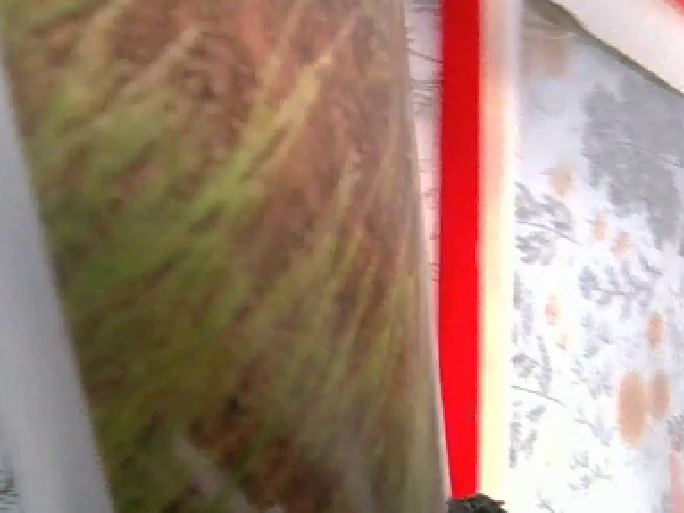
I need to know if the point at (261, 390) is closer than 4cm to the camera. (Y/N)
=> N.
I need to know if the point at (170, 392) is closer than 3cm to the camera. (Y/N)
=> N.
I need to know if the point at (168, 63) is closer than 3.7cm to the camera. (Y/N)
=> N.
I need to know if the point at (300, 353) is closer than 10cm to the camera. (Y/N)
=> Y.
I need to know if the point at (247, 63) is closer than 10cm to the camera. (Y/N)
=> Y.
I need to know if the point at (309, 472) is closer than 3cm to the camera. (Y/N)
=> N.
